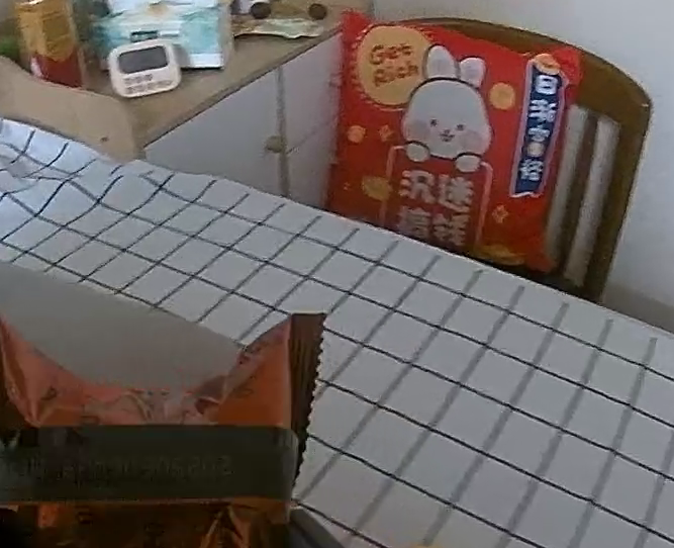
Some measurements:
Please tell me the depth of pixel column 513, row 235 as seen from the camera.
[A] 467.5 cm
[B] 225.5 cm
[C] 108.7 cm
-> [C] 108.7 cm
Which one's nearer, pixel column 24, row 184 or pixel column 565, row 204?
[A] pixel column 24, row 184
[B] pixel column 565, row 204
-> [A] pixel column 24, row 184
What is the depth value of pixel column 411, row 33?
[A] 23.7 cm
[B] 63.8 cm
[C] 38.9 cm
[D] 104.7 cm
-> [D] 104.7 cm
For this photo, is pixel column 250, row 16 or pixel column 220, row 32 closer to the camera?
[A] pixel column 220, row 32
[B] pixel column 250, row 16
-> [A] pixel column 220, row 32
